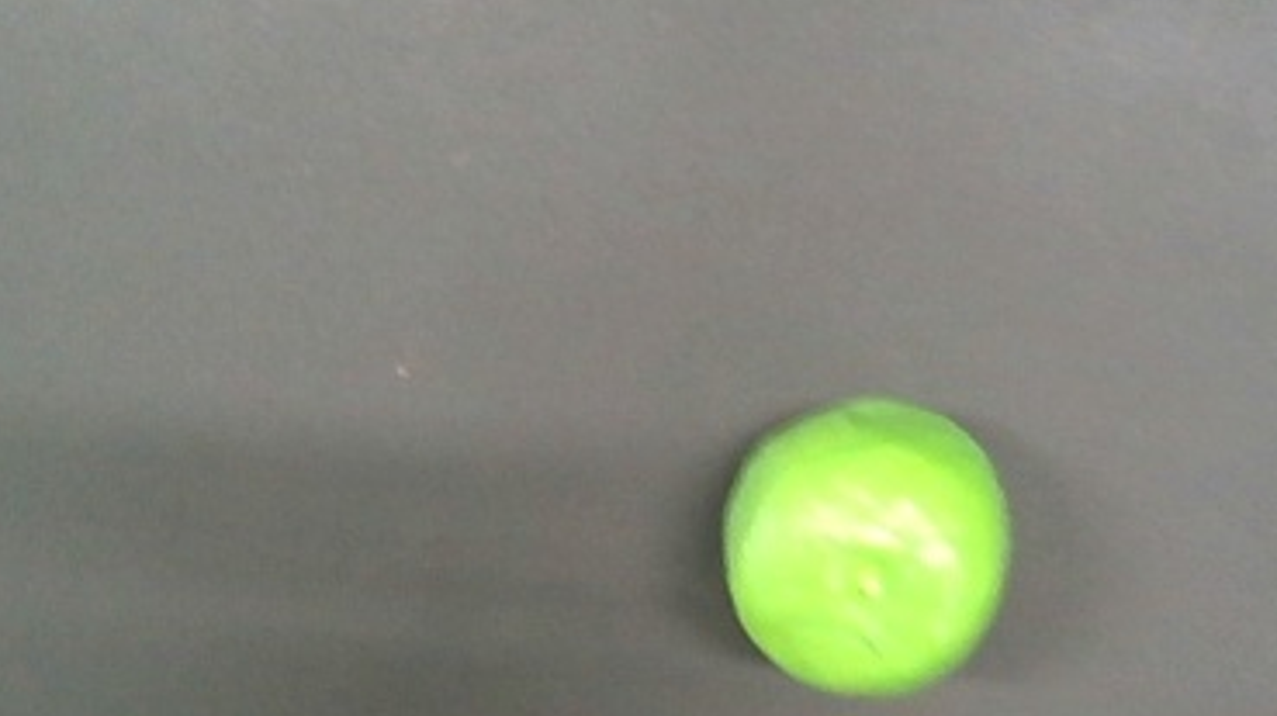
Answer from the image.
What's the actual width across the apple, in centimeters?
7.6 cm
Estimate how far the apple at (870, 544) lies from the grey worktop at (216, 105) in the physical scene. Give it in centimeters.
22.1 cm
